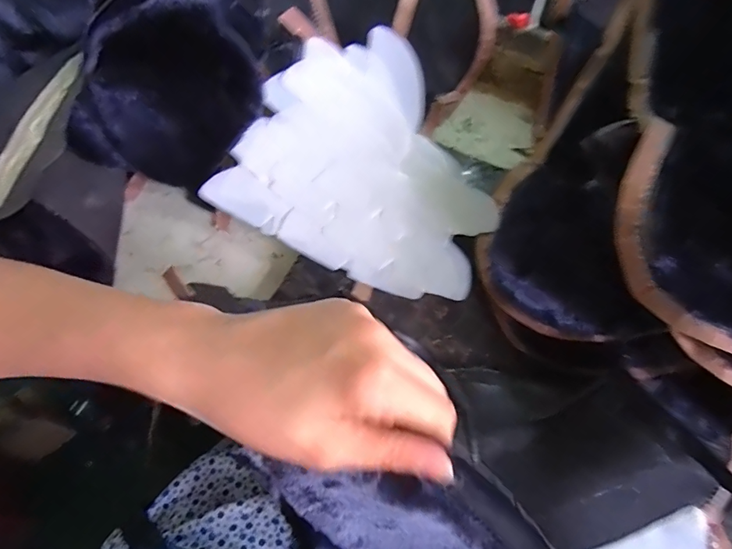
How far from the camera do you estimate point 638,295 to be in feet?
1.076

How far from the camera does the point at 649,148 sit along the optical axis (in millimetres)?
339

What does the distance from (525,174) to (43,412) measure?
3.786ft

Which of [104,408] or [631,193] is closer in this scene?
[631,193]

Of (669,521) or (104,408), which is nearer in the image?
(669,521)

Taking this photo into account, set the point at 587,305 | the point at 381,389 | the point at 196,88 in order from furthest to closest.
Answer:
the point at 196,88 > the point at 587,305 > the point at 381,389

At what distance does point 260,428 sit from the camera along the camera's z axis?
0.634 feet

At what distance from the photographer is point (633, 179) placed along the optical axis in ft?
1.098

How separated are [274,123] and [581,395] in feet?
1.283

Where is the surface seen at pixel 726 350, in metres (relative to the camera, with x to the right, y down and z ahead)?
(0.244, 0.051, 0.305)

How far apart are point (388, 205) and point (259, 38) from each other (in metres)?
0.222

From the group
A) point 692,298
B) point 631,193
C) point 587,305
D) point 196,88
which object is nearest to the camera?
point 692,298

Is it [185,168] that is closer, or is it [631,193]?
[631,193]

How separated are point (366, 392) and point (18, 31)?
1.872 feet

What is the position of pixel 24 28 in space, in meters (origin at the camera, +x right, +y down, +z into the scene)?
(-0.371, -0.267, 0.488)

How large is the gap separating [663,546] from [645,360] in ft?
0.457

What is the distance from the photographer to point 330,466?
0.200 meters

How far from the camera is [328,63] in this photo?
48.4 cm

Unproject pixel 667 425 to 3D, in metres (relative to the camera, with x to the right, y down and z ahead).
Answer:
(0.208, 0.104, 0.310)

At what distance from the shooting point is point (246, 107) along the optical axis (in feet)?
1.487

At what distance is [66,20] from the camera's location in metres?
0.483

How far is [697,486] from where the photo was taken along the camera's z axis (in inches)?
12.93

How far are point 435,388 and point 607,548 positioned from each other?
0.790ft
